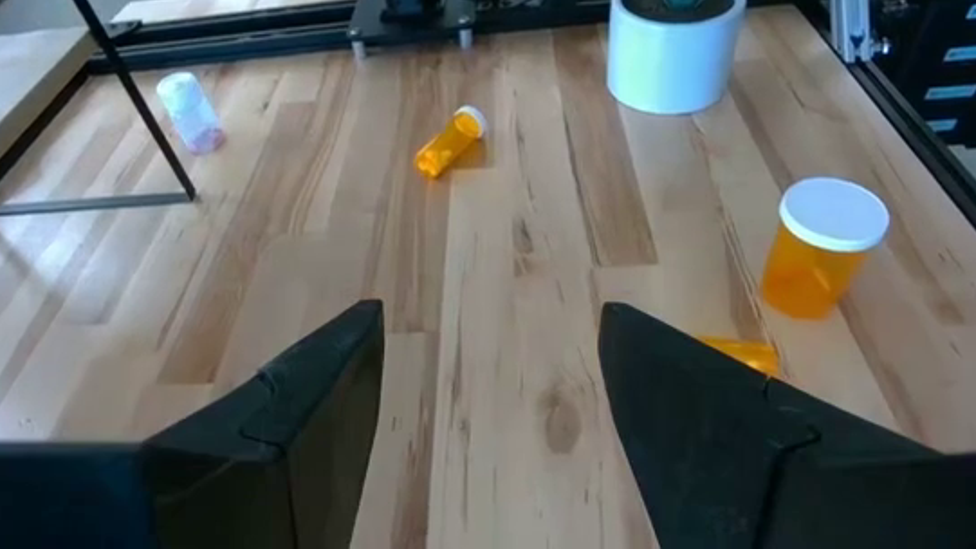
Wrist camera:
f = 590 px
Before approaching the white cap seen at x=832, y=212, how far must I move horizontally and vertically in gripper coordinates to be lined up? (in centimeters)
17.8 cm right, then 3.4 cm down

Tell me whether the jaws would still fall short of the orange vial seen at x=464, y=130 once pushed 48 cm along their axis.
no

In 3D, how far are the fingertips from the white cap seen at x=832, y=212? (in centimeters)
25.3 cm

